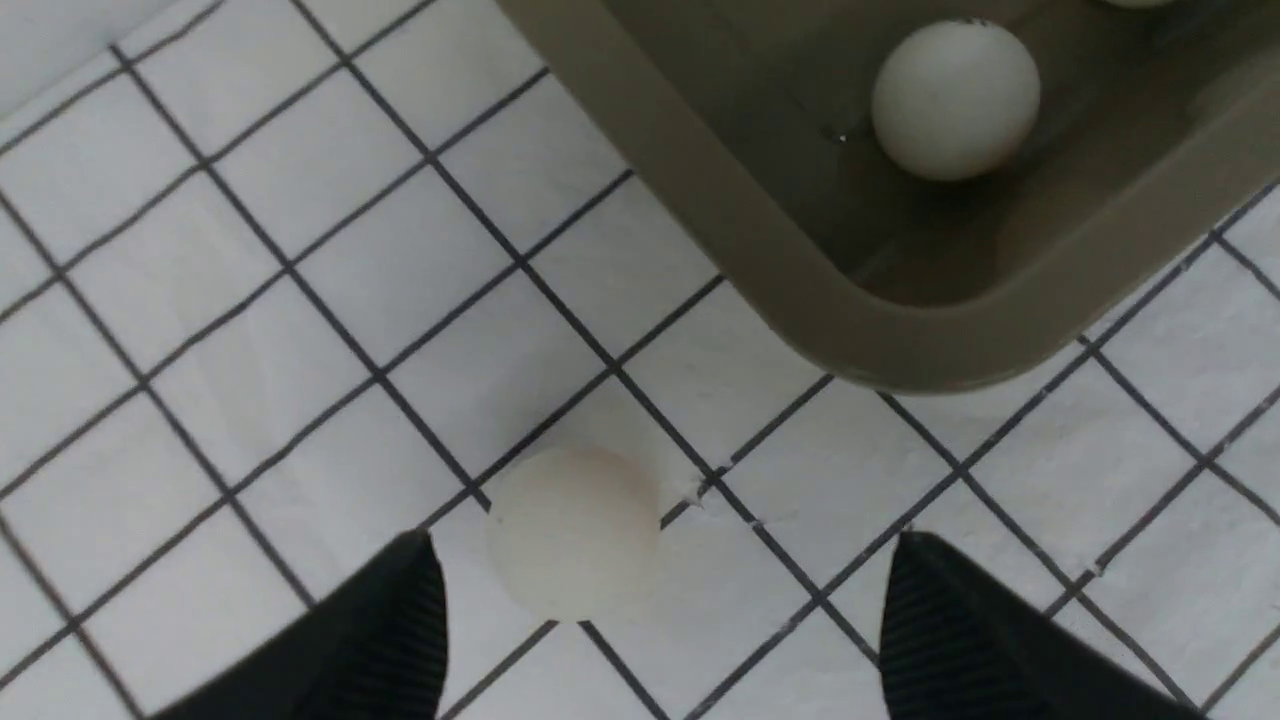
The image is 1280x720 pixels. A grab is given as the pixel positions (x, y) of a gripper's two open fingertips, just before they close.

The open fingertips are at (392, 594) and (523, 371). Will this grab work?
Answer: No

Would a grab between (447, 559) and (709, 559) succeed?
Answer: Yes

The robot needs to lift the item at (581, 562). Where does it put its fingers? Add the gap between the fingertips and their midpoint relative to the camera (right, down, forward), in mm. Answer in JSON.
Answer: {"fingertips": [[525, 657], [632, 418]], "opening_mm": 63, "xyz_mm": [-16, 40, 222]}

